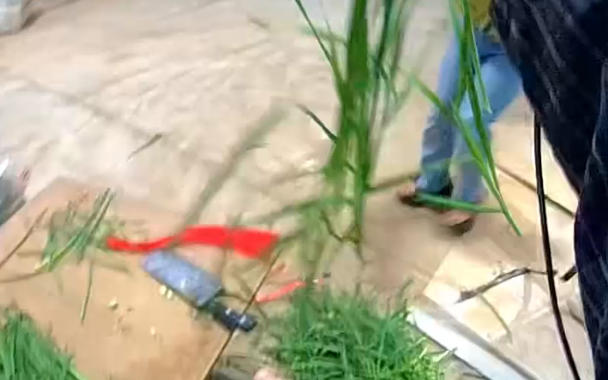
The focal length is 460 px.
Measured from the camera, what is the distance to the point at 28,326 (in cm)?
65.8

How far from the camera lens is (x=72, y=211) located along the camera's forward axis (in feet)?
3.11

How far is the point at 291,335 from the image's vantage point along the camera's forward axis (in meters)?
1.15

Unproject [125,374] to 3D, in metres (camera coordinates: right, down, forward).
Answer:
(-0.284, 0.280, 0.645)

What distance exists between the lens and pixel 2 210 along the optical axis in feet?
3.61

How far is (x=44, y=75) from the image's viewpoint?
264.6 centimetres

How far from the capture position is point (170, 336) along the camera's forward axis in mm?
714

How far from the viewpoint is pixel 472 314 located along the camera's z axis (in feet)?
4.28

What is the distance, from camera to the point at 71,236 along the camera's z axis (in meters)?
0.87

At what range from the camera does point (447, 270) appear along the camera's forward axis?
4.664 feet
